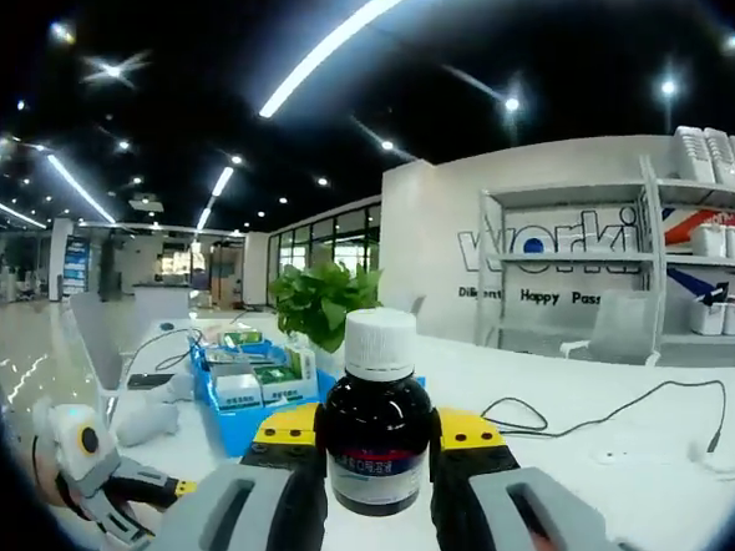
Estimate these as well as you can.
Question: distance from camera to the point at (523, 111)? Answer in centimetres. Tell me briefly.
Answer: The camera is separated from the point at (523, 111) by 196.4 centimetres.

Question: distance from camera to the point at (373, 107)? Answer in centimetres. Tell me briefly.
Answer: The camera is separated from the point at (373, 107) by 250.3 centimetres.

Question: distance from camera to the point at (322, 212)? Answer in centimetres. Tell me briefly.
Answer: The camera is separated from the point at (322, 212) by 564.9 centimetres.

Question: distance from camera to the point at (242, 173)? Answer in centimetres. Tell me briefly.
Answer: The camera is separated from the point at (242, 173) by 406.6 centimetres.

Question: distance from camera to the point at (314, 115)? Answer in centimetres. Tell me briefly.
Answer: The camera is separated from the point at (314, 115) by 266.2 centimetres.

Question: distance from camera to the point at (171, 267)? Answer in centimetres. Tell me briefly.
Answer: The camera is separated from the point at (171, 267) by 501.4 centimetres.

